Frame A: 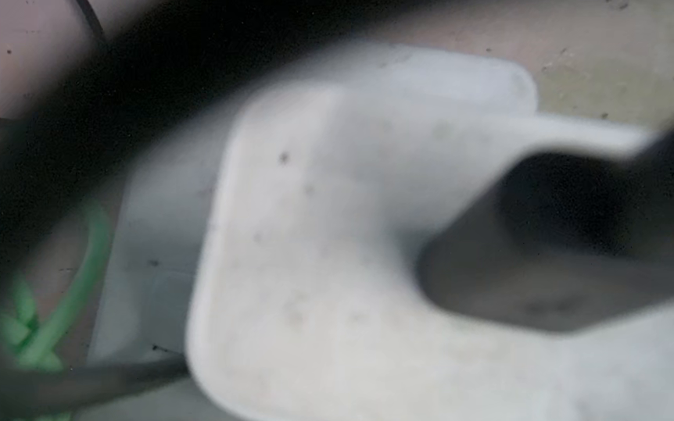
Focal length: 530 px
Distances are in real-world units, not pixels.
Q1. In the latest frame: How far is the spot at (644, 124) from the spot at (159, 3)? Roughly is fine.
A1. About 5 in.

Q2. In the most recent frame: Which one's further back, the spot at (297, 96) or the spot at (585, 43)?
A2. The spot at (585, 43) is further.

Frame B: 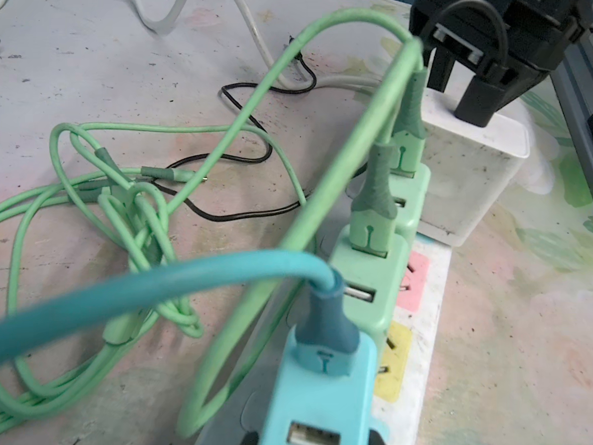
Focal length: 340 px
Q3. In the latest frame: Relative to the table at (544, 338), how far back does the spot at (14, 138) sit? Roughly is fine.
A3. About 2 in.

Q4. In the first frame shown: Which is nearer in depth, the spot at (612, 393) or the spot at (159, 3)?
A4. The spot at (612, 393) is the nearer one.

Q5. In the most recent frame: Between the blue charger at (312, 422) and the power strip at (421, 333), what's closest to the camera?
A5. The blue charger is closer to the camera.

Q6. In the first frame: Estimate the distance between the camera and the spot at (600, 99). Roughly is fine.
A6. Close to 6 in.

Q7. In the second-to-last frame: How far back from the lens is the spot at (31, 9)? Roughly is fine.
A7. 6 in.

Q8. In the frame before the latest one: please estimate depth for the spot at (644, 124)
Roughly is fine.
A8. About 6 in from the camera.

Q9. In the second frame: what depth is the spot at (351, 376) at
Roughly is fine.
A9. That's 3 in.

